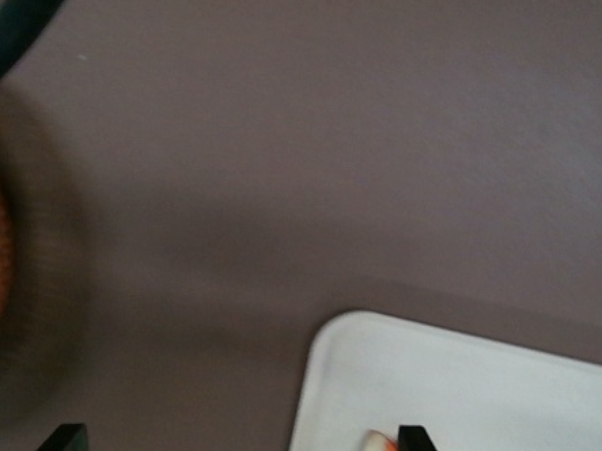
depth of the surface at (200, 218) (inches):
14
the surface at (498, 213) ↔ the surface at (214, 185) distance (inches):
7
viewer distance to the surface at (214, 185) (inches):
13
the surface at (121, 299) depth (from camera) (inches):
14
